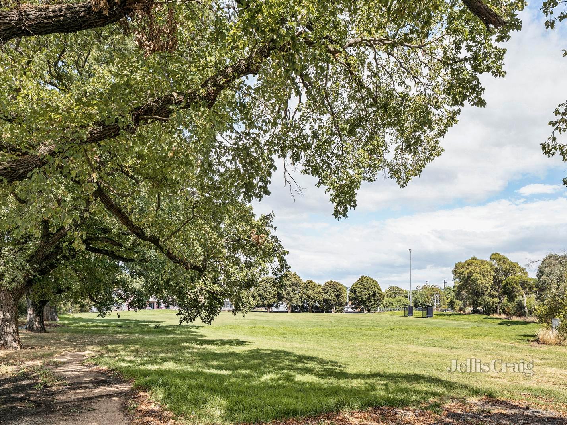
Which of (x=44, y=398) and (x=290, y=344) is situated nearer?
(x=44, y=398)

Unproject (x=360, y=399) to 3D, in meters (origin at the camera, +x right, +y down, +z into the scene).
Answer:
(1.45, 3.55, 7.10)

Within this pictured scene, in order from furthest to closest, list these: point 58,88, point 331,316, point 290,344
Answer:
1. point 331,316
2. point 290,344
3. point 58,88

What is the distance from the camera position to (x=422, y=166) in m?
12.4

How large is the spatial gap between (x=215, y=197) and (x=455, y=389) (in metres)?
7.38

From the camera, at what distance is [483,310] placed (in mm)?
62265

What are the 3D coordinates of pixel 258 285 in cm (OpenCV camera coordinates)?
(-127, 369, 1898)

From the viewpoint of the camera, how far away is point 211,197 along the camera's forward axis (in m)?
9.91

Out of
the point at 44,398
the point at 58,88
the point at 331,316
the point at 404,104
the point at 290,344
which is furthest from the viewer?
the point at 331,316

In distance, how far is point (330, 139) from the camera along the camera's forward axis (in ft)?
34.6

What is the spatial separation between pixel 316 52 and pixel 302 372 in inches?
331

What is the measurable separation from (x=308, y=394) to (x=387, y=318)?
5213 cm

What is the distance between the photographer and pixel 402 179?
1260 cm

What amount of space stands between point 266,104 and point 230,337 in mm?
19575

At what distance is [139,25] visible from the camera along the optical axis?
761cm

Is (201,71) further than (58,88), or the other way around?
(58,88)

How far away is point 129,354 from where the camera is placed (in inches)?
560

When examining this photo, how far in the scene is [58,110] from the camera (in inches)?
380

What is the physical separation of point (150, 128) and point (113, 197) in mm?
3653

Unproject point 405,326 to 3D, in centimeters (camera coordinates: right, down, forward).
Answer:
(1182, 1112, 3639)

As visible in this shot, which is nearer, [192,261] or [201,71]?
[201,71]

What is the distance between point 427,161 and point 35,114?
11.2 meters

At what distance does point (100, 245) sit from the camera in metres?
16.8
